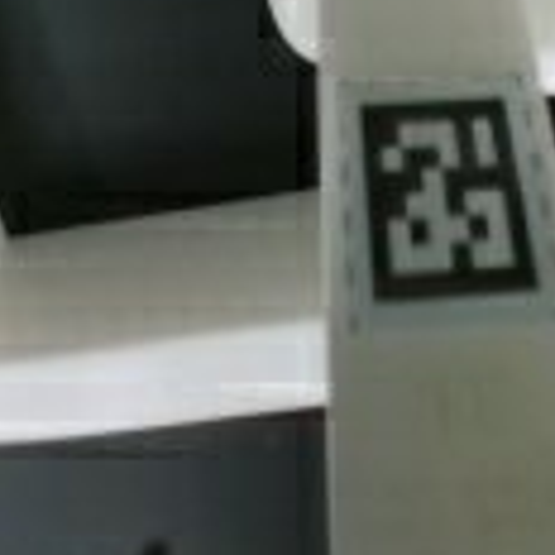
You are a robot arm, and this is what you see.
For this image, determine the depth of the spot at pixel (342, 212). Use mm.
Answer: approx. 96 millimetres
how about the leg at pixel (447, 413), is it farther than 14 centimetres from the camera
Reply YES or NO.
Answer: NO
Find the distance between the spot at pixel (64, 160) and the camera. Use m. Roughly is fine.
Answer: approx. 0.23 metres
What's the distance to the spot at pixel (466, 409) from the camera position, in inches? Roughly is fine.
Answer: approx. 3 inches
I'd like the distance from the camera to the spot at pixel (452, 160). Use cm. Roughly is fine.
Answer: approx. 10 centimetres
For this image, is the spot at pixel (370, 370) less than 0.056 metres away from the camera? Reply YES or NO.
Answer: NO
